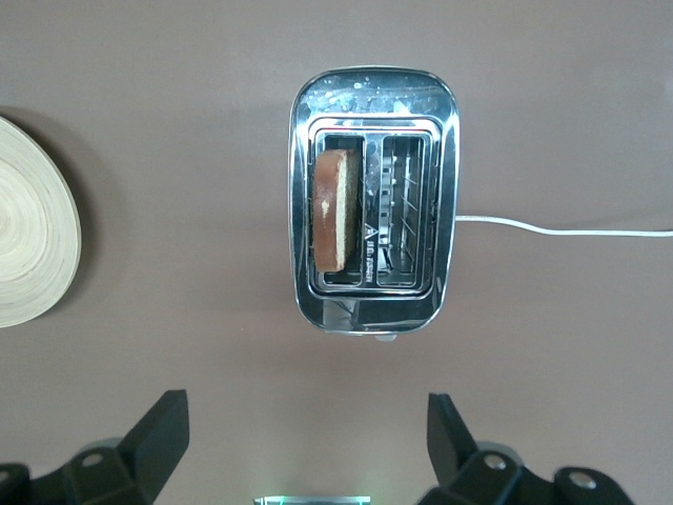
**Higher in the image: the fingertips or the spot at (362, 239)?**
the spot at (362, 239)

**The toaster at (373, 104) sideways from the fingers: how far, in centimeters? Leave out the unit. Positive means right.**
4.2

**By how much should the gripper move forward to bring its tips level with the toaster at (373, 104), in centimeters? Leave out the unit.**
20.6

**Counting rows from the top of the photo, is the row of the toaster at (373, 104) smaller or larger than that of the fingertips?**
smaller

